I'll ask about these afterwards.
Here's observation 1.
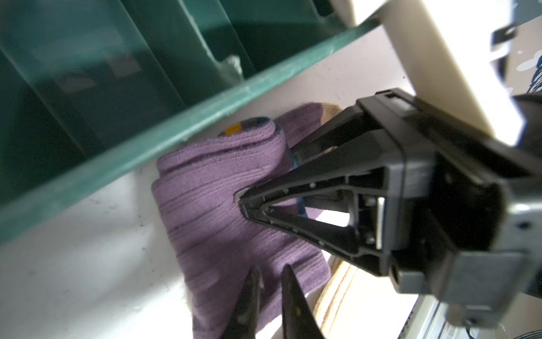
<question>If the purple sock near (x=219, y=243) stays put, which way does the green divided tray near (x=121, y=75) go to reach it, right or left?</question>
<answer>right</answer>
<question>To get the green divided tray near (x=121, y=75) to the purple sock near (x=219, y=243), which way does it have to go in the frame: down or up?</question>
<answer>down</answer>
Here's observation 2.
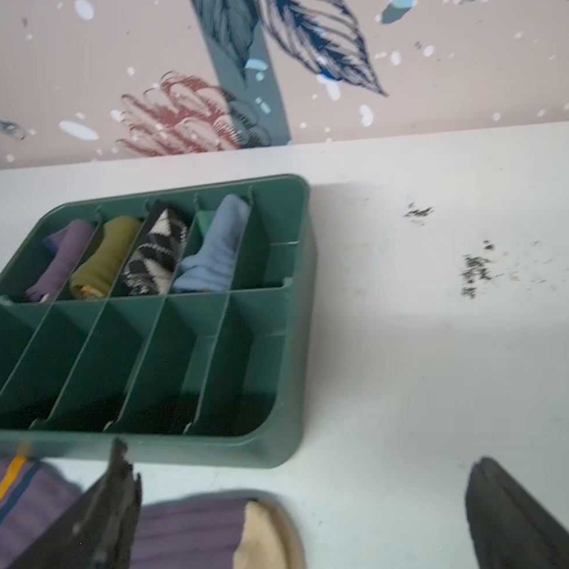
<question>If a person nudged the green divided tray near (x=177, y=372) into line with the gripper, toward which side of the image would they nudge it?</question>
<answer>right</answer>
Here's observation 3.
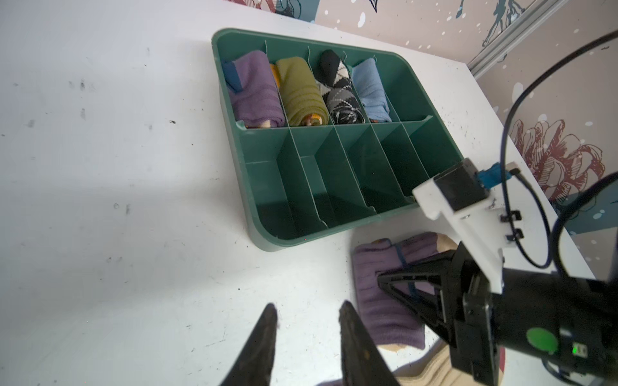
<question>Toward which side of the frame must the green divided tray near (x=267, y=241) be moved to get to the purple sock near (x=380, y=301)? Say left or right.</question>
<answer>right</answer>
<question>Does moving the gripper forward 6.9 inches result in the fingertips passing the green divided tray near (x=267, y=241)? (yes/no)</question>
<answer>yes</answer>
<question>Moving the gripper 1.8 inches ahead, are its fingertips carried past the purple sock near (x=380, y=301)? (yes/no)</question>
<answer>no</answer>
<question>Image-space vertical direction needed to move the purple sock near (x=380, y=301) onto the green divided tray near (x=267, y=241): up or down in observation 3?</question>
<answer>up</answer>
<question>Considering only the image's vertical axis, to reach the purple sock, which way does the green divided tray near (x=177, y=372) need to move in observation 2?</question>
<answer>up</answer>
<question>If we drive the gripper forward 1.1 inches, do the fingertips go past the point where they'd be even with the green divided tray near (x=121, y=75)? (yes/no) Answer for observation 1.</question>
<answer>no</answer>
